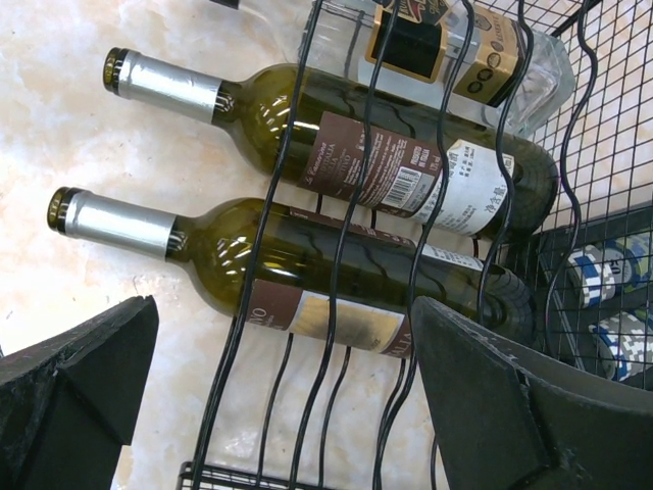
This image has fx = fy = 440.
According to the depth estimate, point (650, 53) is 0.438 m from the camera.
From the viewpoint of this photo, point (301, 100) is 0.259 m away.
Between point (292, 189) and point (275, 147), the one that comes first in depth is point (275, 147).
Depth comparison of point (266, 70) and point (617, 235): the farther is point (617, 235).
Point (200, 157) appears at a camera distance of 0.320 m.
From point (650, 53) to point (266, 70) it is 0.387 m.
